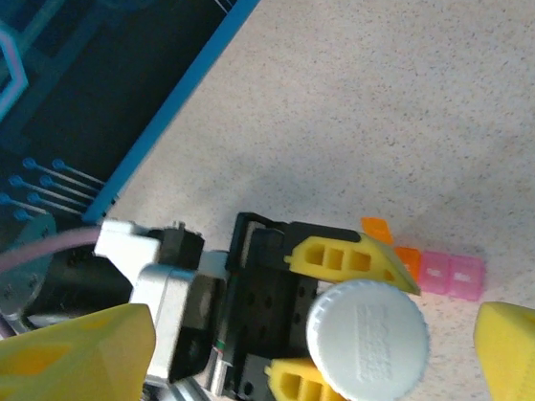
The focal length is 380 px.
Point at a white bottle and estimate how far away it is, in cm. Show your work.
Pixel: (369, 343)
Opposite edges: (320, 371), (419, 308)
Span in the image = sqrt((419 - 320)^2 + (371 - 308)^2) = 117 px
Actual span ≈ 4.1 cm
Distance from the camera = focal length * actual span / span in the image = 380 * 4.1 / 117 = 13.3 cm
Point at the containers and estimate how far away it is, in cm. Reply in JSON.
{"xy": [435, 269], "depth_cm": 36.1}
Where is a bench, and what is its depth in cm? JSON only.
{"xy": [431, 93], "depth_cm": 46.7}
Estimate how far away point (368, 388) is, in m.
0.125
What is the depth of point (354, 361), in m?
0.127
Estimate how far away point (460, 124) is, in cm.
43.3
